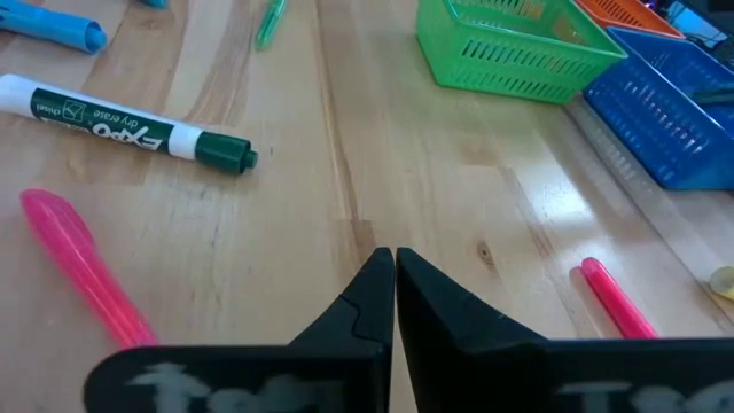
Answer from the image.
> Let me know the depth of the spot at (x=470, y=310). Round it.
Approx. 7 cm.
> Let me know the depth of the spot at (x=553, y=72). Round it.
Approx. 29 cm.
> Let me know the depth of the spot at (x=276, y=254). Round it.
Approx. 17 cm.
